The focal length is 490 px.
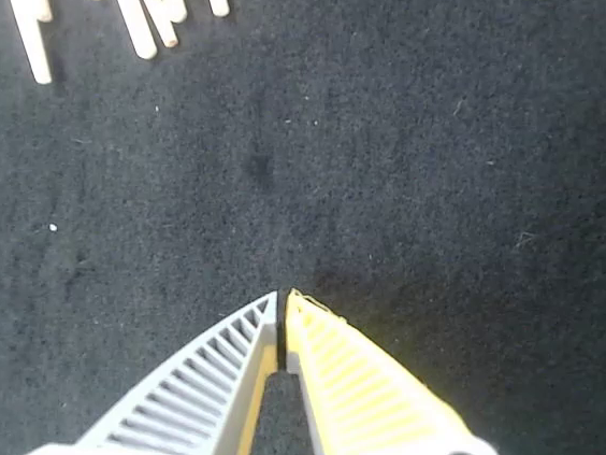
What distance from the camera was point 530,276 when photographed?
0.145 metres

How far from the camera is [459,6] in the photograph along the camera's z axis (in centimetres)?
15.0

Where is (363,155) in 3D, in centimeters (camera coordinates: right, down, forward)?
(1.9, -2.3, 15.4)

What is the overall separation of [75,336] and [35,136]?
7.0 centimetres

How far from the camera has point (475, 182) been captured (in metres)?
0.148

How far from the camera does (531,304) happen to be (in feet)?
0.475

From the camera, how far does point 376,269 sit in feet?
0.496

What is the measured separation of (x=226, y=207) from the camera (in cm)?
15.8

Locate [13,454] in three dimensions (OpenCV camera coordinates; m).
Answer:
(-0.097, 0.076, 0.162)

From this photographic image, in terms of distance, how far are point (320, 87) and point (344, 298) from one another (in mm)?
67

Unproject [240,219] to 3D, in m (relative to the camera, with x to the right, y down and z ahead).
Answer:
(-0.020, -0.002, 0.157)

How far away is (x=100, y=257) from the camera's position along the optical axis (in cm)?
16.3

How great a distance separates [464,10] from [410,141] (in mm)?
43

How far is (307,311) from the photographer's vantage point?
12.6 centimetres

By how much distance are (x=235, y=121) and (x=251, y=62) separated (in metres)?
0.020

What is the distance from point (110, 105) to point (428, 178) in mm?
108

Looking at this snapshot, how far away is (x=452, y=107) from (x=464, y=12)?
30mm

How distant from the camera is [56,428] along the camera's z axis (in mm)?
161
